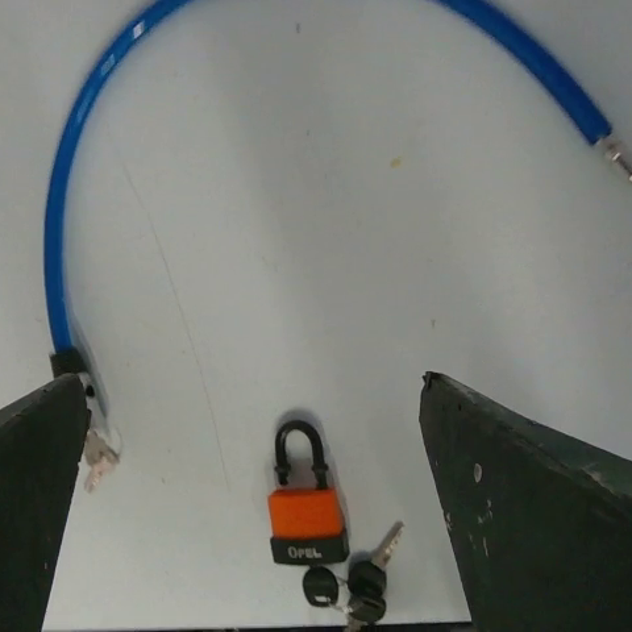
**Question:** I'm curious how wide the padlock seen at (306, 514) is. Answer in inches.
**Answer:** 1.5 inches

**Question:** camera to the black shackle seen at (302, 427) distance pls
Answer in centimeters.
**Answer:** 34.6 centimeters

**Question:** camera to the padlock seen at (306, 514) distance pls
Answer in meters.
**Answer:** 0.336 meters

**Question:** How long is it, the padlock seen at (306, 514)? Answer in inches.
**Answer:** 3.3 inches

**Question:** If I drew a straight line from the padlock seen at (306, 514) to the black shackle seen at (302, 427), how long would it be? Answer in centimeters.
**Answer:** 5.1 centimeters

